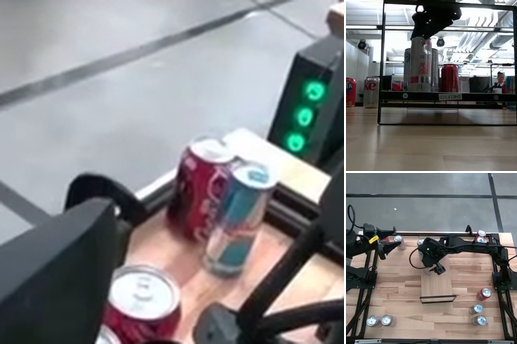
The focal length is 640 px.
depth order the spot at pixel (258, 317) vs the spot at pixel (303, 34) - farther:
the spot at pixel (303, 34)
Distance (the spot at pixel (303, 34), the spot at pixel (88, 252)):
400 cm
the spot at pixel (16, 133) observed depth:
246 cm
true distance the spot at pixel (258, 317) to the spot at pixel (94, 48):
298 cm
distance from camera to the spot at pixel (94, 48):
317 cm
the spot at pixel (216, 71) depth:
323 cm
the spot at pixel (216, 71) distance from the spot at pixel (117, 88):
58 cm
